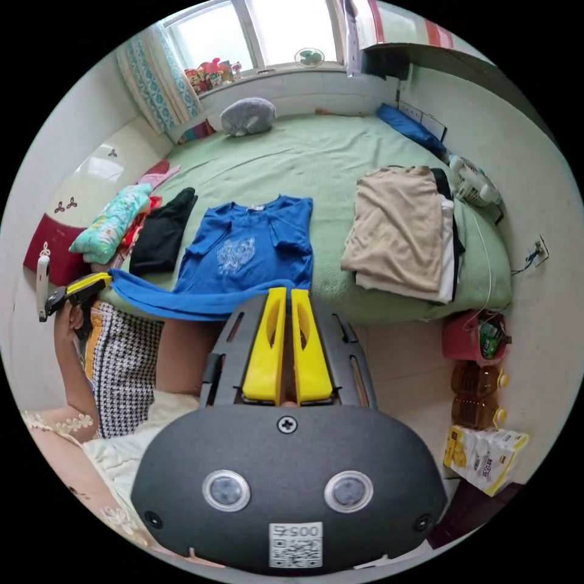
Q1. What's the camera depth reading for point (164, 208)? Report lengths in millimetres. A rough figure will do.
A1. 528 mm.

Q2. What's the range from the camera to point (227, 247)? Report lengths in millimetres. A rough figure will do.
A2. The depth is 482 mm.

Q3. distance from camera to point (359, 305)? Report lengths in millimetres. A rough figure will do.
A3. Looks like 397 mm.

